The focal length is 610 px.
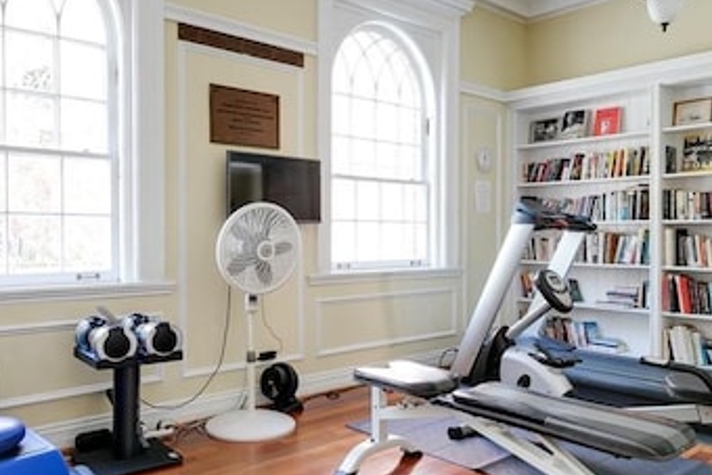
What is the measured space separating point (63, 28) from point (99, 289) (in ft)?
4.57

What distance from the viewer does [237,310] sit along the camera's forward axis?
12.2ft

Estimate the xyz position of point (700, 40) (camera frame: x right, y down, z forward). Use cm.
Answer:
(257, -147, 470)

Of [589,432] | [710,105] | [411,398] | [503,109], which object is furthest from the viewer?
[503,109]

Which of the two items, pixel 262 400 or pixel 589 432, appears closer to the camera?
pixel 589 432

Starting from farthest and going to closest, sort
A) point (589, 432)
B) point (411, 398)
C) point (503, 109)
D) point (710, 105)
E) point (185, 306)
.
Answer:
point (503, 109), point (710, 105), point (185, 306), point (411, 398), point (589, 432)

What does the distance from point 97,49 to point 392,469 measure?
8.74 ft

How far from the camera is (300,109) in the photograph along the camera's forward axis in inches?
159

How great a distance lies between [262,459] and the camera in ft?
9.72

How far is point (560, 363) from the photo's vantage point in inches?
120

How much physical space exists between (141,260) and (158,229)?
197 mm

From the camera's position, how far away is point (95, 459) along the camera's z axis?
2.84m

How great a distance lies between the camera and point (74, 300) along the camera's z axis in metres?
3.06

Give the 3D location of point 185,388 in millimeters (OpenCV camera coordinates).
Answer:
(-989, 867, 3467)

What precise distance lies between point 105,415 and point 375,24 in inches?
129

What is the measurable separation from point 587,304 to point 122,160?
3675mm

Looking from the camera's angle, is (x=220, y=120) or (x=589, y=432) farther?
(x=220, y=120)

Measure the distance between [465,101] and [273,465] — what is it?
3499mm

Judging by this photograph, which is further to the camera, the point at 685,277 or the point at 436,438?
the point at 685,277

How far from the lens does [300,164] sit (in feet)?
13.0

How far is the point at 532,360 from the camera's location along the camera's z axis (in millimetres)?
2908

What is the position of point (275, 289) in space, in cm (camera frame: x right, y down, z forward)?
(-49, 31, 366)

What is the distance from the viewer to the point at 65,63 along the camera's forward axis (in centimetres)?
316
